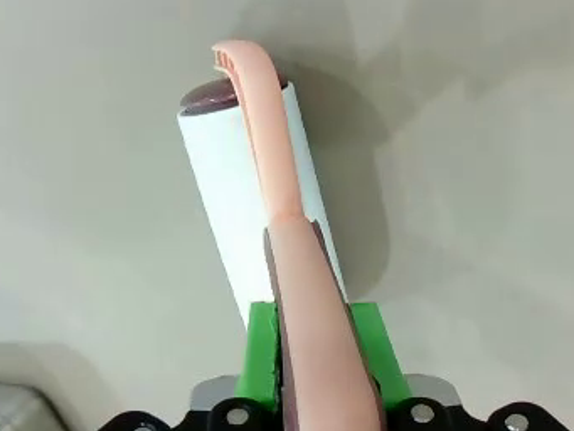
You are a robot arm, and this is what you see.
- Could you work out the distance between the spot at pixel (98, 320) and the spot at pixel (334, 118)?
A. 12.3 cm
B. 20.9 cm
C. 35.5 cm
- B
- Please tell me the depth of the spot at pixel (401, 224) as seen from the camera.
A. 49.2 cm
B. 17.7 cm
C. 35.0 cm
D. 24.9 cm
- D
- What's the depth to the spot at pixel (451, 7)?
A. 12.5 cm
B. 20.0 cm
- B
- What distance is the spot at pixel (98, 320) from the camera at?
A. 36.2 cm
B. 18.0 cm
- A
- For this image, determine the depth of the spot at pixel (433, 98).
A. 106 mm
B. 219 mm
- B
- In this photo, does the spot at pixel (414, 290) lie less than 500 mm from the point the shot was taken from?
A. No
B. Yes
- B
